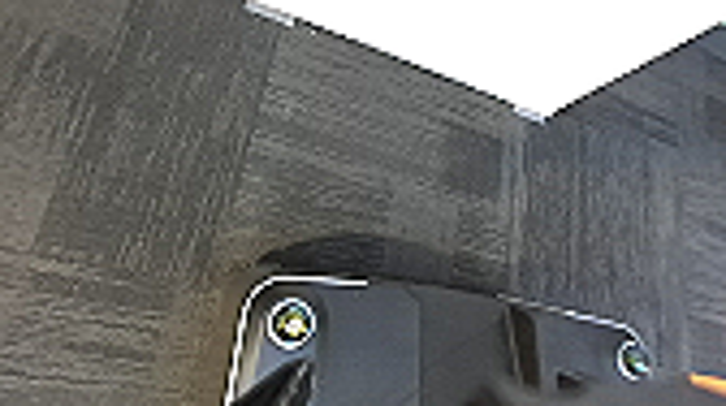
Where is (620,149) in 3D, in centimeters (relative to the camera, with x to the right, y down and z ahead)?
(77.2, -19.2, 113.5)

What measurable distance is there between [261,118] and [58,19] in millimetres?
374

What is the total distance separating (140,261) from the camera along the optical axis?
640mm

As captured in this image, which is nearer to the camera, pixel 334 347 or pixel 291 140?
pixel 334 347

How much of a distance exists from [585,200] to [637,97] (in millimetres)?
470

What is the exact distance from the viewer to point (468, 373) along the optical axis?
54.4 cm

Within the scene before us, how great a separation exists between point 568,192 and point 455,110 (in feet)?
1.264

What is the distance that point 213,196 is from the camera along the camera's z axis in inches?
27.63

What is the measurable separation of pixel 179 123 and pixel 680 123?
151.9 cm

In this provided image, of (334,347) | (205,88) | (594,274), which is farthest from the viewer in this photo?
(594,274)

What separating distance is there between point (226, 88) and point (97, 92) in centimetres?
21.6

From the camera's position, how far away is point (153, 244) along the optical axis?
65.3cm

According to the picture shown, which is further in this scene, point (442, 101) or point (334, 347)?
point (442, 101)

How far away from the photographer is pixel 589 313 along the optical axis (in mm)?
975

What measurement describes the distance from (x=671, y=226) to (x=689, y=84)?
57.7cm

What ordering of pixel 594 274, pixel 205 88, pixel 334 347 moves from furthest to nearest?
1. pixel 594 274
2. pixel 205 88
3. pixel 334 347

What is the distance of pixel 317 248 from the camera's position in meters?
0.753

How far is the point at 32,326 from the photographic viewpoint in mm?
573

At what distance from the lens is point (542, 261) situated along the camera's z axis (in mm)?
953

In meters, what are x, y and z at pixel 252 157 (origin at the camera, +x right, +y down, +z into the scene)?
(-0.201, -0.108, 0.740)

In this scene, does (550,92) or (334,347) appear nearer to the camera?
(334,347)

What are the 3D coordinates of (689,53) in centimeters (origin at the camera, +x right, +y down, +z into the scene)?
(119.7, -57.9, 139.0)

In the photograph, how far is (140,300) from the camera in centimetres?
63.0
